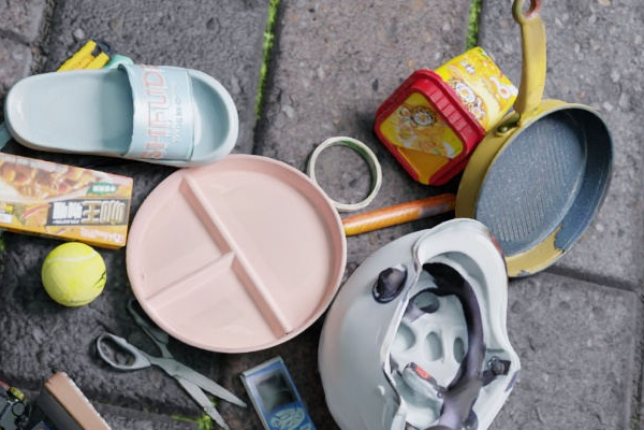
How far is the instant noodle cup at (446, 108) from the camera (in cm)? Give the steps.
Opposite edges: (494, 62), (396, 161)
Physical size across the view ≈ 15.7 cm
Apparent size = √((494 - 396)² + (161 - 62)²) = 139 px
Focal length ≈ 980 px
Depth = focal length · physical size / apparent size = 980 · 15.7 / 139 = 110.7 cm
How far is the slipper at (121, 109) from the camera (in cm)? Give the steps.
Opposite edges: (5, 98), (239, 126)
Physical size across the view ≈ 24.4 cm
Apparent size = √((239 - 5)² + (126 - 98)²) = 236 px
Depth = focal length · physical size / apparent size = 980 · 24.4 / 236 = 101.3 cm
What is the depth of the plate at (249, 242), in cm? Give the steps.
Opposite edges: (125, 253), (346, 253)
Physical size across the view ≈ 23.2 cm
Apparent size = 346 - 125 = 221 px
Depth = focal length · physical size / apparent size = 980 · 23.2 / 221 = 102.9 cm
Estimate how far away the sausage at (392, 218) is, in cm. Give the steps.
Opposite edges: (343, 228), (456, 200)
Physical size across the view ≈ 13.1 cm
Apparent size = √((456 - 343)² + (228 - 200)²) = 116 px
Depth = focal length · physical size / apparent size = 980 · 13.1 / 116 = 110.7 cm
